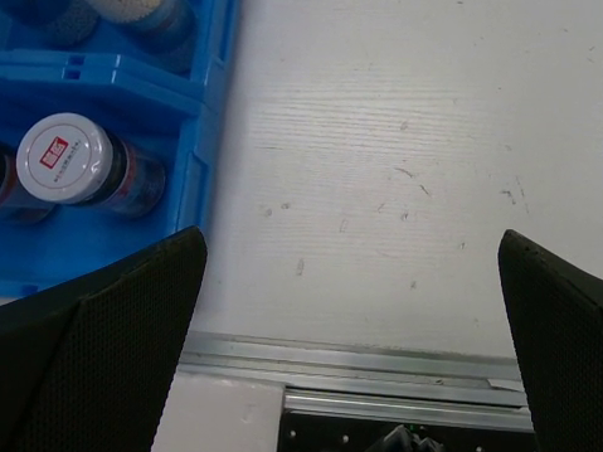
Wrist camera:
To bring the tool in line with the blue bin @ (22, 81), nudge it left.
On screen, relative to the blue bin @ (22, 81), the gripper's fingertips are lower.
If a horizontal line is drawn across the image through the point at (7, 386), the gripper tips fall above it.
